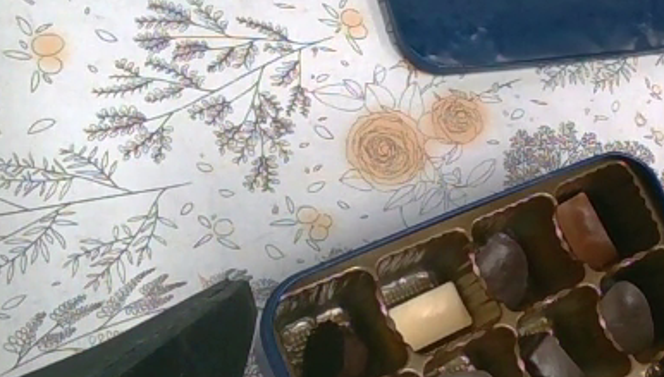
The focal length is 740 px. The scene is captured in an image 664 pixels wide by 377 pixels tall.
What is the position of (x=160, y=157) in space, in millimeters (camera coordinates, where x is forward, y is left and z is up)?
(346, 73, 13)

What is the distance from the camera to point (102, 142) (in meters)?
0.34

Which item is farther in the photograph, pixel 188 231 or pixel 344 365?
pixel 188 231

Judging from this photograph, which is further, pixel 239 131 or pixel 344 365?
pixel 239 131

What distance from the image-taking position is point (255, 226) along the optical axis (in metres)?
0.34

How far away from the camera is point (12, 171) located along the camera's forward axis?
1.103 feet

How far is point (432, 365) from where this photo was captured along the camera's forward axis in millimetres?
300

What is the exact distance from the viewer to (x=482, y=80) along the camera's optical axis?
0.38 metres

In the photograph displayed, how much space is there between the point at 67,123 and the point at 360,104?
0.423 feet

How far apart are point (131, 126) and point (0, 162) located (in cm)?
5.3

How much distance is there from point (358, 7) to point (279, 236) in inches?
5.03

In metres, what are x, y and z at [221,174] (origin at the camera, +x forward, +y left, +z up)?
(0.346, 0.048, 0.006)

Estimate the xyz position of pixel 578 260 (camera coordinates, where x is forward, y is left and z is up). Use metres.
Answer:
(0.308, -0.107, -0.031)

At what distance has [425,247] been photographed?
30.2 cm

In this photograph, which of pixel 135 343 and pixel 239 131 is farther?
pixel 239 131

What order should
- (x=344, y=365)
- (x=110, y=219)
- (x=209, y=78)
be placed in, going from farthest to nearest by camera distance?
1. (x=209, y=78)
2. (x=110, y=219)
3. (x=344, y=365)

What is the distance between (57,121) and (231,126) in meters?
0.07

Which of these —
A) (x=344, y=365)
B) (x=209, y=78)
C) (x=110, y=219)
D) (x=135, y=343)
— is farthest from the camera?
(x=209, y=78)

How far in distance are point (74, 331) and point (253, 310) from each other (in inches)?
7.27

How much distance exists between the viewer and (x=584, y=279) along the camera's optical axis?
0.30 m

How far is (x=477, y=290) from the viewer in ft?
1.02

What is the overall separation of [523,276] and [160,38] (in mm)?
200

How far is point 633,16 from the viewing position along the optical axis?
1.330 ft
